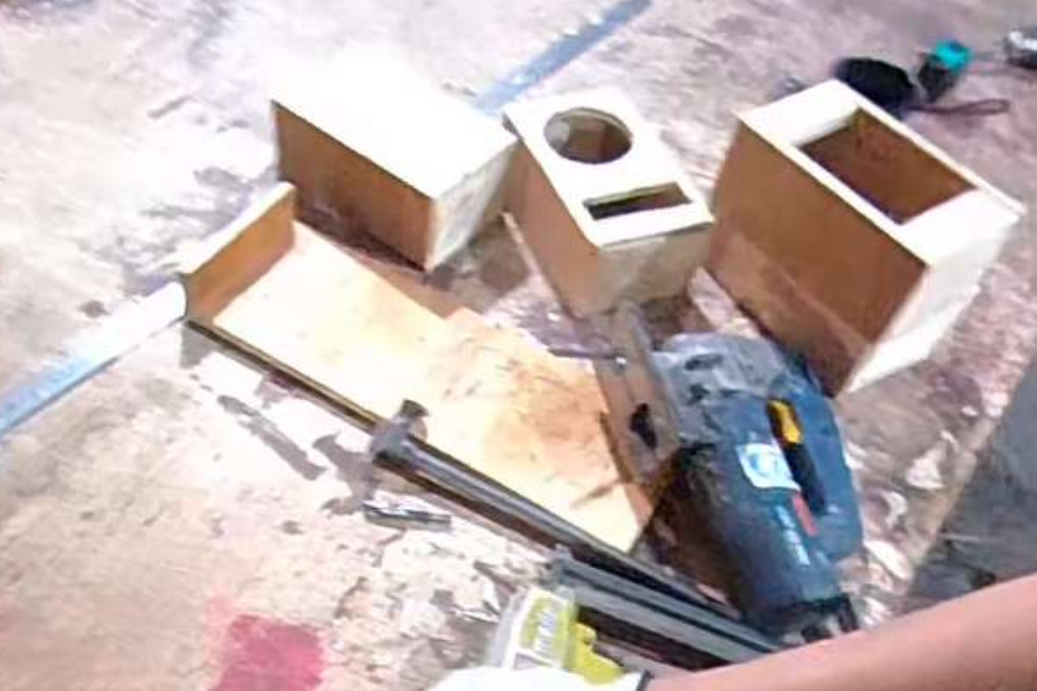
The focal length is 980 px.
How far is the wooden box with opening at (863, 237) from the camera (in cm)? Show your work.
Opposite edges: (733, 127), (977, 294)
Physical size ≈ 24.4 cm
Apparent size = sqrt((977 - 733)^2 + (294 - 127)^2) = 296 px
Distance = focal length * physical size / apparent size = 980 * 24.4 / 296 = 80.8 cm
